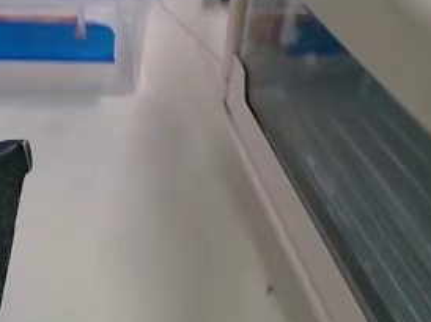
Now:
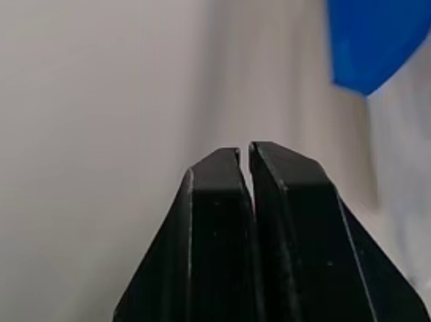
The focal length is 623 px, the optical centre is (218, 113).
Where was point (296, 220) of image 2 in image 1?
on the gripper
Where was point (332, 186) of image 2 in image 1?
on the gripper
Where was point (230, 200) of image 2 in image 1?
on the gripper
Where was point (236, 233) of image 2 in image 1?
on the gripper
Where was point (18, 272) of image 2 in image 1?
out of view
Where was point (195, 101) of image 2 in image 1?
out of view
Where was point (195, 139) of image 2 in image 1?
out of view
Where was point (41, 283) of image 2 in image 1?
out of view
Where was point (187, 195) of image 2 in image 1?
on the gripper
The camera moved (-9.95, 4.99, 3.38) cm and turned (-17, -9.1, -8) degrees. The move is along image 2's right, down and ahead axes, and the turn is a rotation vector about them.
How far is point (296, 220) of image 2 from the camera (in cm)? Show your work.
Match in image 1: it moves with the camera, so can't triangulate
Depth by eye ~ 7.0 cm
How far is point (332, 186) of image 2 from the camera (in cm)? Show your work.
Match in image 1: it moves with the camera, so can't triangulate
Depth by eye ~ 7.7 cm
